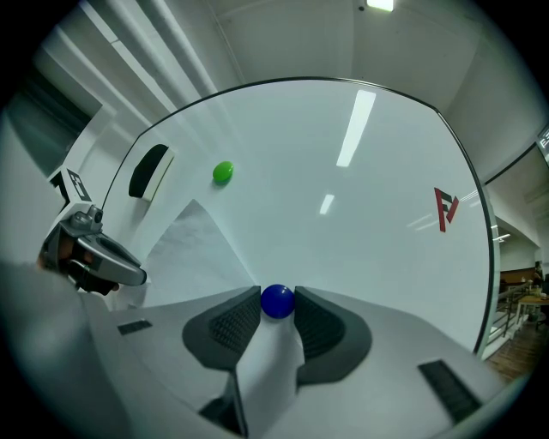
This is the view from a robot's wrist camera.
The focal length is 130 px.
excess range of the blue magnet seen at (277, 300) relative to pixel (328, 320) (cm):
4.0
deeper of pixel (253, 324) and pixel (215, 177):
pixel (215, 177)
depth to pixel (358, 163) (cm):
12.6
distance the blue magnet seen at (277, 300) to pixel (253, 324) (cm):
3.0
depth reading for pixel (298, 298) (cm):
9.7
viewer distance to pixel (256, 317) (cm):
9.6
